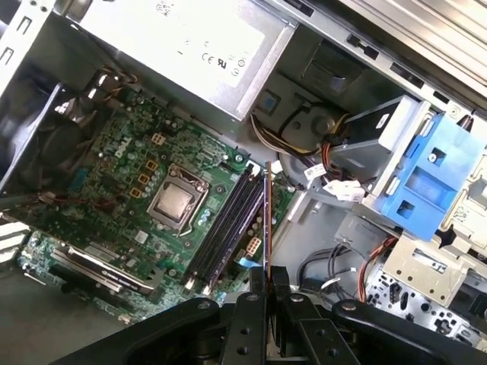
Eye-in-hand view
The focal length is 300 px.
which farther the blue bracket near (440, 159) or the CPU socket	The CPU socket.
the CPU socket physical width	4.9cm.
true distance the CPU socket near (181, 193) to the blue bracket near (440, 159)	25.5cm.
